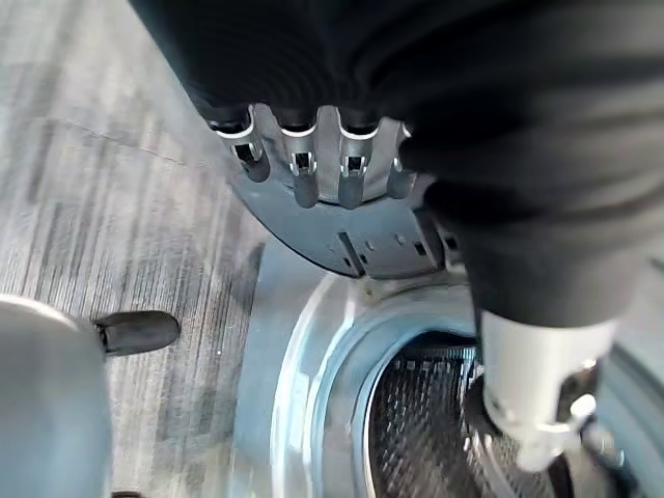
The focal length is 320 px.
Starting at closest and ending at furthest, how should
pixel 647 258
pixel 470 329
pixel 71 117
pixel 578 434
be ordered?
pixel 647 258
pixel 578 434
pixel 470 329
pixel 71 117

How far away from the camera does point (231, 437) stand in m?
0.57

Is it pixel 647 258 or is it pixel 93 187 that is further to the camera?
pixel 93 187

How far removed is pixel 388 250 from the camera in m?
0.29

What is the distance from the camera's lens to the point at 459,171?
60 millimetres

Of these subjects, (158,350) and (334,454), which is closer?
(334,454)

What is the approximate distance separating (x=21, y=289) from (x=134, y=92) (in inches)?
12.97

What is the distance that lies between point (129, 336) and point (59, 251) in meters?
0.15

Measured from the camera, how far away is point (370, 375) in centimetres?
38.7

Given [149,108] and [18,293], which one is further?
[149,108]

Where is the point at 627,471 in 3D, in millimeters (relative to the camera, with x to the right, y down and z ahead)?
(153, 109, 171)

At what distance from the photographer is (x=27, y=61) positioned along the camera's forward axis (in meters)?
0.45

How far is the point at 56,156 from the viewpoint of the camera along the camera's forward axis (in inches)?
18.10

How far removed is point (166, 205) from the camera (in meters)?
0.53

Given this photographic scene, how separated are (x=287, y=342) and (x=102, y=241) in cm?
31.9

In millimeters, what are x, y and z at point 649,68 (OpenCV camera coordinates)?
(40, -25, 41)

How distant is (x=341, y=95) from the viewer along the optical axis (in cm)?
7.2

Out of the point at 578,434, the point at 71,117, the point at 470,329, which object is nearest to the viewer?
the point at 578,434

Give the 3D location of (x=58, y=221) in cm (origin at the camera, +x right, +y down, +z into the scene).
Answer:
(-39.6, -6.5, 45.9)

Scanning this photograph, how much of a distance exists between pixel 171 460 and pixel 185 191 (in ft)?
1.44

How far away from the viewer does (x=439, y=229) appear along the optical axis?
0.24m

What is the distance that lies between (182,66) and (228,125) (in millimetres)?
46

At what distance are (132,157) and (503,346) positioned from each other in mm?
595
